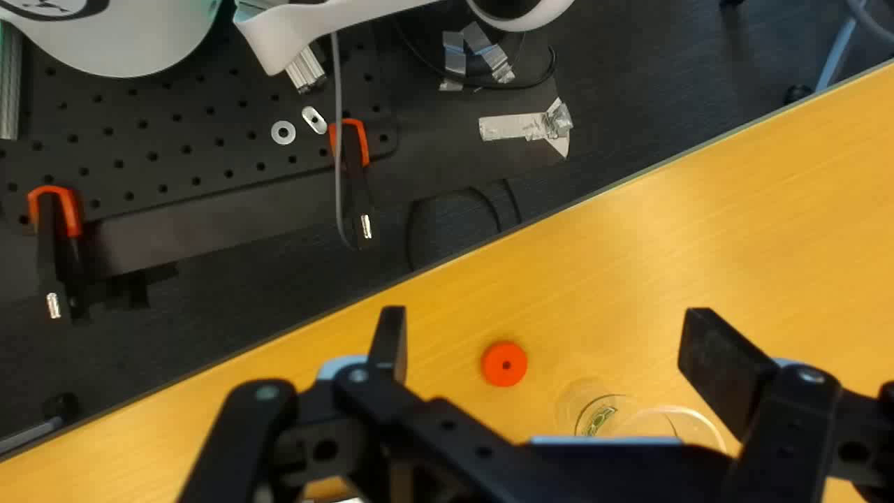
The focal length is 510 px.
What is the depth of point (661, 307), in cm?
43.5
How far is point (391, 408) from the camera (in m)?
0.099
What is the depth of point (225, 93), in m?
0.411
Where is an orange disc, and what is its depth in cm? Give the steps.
Pixel: (504, 360)
Endpoints: (504, 341), (504, 386)
Apparent size = 386 - 341 = 45 px
Real size ≈ 3.6 cm
Distance from the camera = focal length * real size / apparent size = 510 * 3.6 / 45 = 40.8 cm
